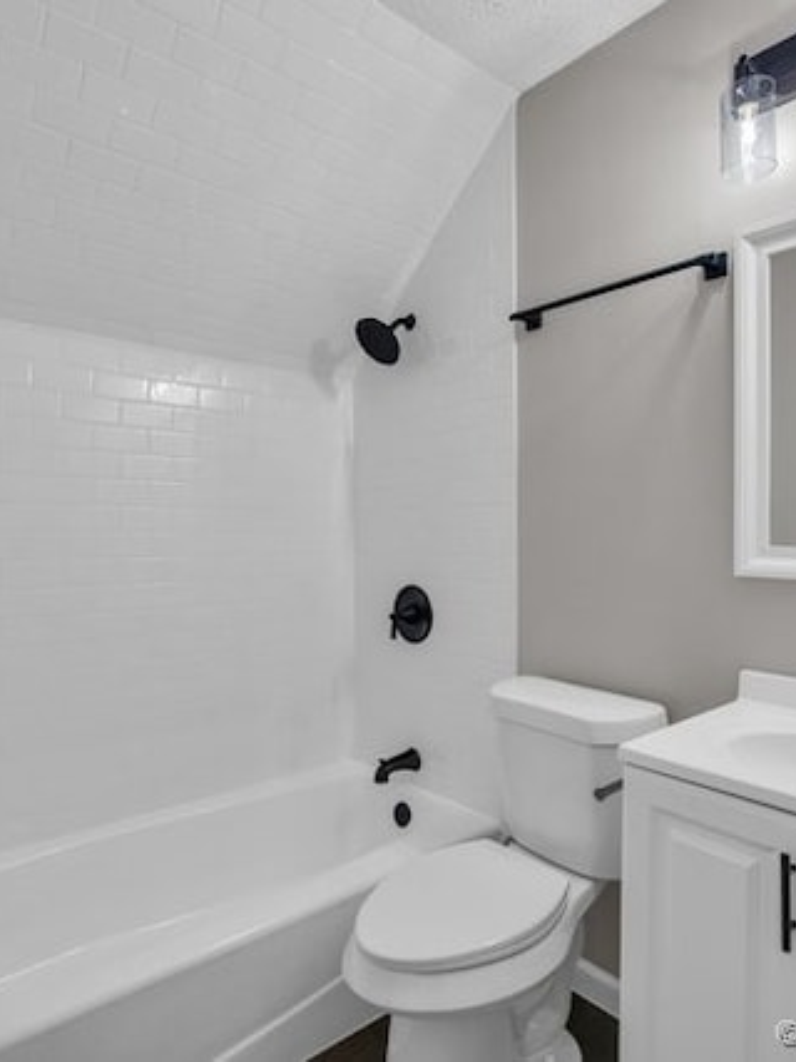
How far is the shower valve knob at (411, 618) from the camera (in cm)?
237.1
